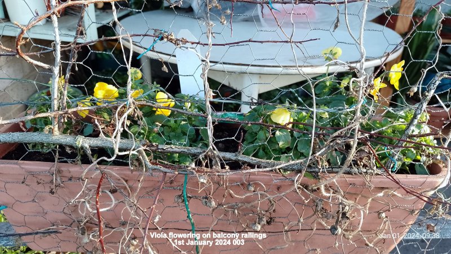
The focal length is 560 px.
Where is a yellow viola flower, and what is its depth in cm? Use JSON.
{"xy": [396, 74], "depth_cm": 98.2}
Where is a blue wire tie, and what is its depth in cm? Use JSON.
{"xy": [152, 44], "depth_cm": 82.1}
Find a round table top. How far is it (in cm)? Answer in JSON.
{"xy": [262, 51], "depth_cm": 121.4}
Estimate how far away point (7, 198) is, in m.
0.909
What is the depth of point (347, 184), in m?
0.866
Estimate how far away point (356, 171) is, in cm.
86.5
